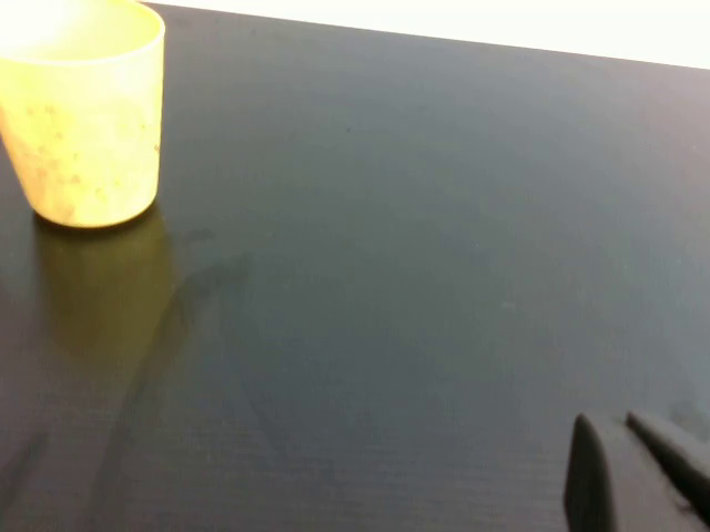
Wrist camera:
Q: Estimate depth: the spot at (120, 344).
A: 0.250 m
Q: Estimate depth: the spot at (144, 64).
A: 0.256 m
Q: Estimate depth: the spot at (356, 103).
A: 0.416 m
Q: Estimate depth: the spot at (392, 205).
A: 0.338 m
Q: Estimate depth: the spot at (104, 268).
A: 0.279 m
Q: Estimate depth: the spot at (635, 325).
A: 0.292 m
